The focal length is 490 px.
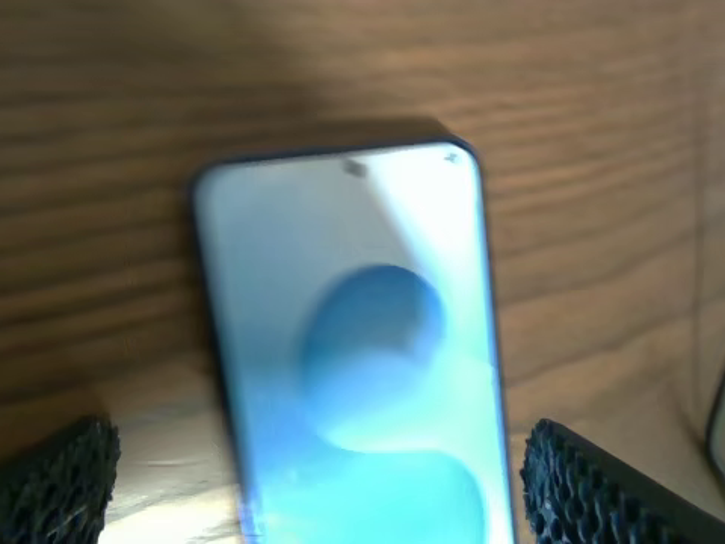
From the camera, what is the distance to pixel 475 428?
138 millimetres

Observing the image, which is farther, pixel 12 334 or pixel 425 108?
pixel 425 108

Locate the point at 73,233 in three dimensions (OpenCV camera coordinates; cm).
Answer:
(-5.5, -0.7, 8.9)

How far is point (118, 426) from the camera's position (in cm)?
9.5

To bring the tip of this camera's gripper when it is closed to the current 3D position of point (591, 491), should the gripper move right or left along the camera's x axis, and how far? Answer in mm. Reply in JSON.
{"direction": "right", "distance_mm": 44}

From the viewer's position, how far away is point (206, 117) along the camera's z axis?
0.102 metres

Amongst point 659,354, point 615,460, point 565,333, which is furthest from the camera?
point 659,354

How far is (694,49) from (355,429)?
0.653 feet

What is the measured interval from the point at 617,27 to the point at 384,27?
9.9 centimetres

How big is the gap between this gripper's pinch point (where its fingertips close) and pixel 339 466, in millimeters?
25

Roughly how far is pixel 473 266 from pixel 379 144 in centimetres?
4.1

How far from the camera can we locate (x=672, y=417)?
20.7 cm

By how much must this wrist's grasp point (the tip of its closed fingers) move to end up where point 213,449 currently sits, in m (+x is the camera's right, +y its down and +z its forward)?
(-0.024, 0.006, 0.011)

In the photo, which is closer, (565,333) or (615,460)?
(615,460)

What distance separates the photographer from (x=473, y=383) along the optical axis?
0.136m

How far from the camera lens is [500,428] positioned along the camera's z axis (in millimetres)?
149

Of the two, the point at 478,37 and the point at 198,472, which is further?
the point at 478,37

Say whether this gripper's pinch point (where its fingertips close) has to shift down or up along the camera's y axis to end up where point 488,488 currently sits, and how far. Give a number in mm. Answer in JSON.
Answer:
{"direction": "down", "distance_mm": 28}

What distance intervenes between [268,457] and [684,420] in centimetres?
18.7

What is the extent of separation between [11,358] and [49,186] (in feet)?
0.107

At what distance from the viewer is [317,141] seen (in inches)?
4.57

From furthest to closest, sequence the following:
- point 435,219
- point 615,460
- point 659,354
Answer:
point 659,354 > point 435,219 > point 615,460

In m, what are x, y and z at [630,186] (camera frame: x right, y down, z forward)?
(0.096, -0.031, 0.184)

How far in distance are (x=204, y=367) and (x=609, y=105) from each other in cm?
15.9

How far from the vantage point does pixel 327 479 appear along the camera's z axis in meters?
0.115

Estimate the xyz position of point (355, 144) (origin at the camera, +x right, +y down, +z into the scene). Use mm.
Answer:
(-2, -32, 122)

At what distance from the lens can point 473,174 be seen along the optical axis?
5.48 inches
